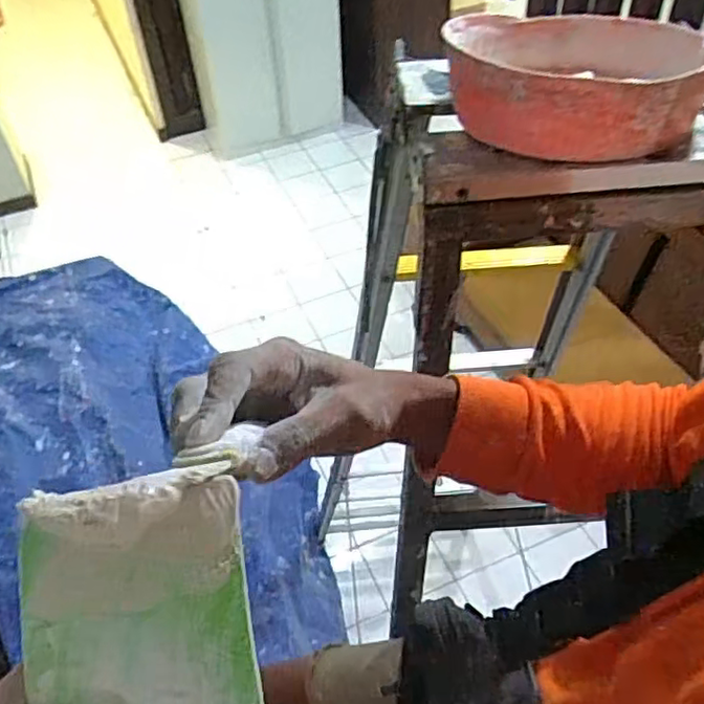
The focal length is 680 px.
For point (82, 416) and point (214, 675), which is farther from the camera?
point (82, 416)

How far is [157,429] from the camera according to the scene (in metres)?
2.11

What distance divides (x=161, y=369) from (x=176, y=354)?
10.2 centimetres

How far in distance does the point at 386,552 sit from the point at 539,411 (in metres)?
2.35

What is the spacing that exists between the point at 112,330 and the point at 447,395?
85.59 inches

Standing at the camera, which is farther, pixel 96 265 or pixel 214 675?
pixel 96 265

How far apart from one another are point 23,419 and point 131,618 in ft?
6.74

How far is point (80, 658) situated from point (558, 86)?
17.08 inches

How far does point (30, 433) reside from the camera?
201.0cm

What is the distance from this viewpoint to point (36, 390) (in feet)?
6.98

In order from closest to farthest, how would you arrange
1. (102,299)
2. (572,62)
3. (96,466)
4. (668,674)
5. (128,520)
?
(128,520) < (668,674) < (572,62) < (96,466) < (102,299)

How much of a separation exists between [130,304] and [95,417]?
57.5 cm

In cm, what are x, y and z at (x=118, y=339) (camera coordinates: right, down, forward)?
(-81.4, -4.1, 234.9)

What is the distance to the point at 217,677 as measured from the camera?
215 mm

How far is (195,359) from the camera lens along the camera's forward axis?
2.33m

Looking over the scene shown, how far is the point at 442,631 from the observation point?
40.9 centimetres

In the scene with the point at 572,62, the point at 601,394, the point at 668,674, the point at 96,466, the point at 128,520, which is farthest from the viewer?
the point at 96,466

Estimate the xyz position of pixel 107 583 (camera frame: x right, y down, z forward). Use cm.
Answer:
(-8.2, 7.7, 22.1)

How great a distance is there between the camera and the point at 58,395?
2115mm

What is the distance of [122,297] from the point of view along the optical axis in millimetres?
2514

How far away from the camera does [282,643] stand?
1.75 metres

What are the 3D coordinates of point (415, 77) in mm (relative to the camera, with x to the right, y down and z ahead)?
(59, -256, 644)

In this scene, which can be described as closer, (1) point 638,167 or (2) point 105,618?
(2) point 105,618
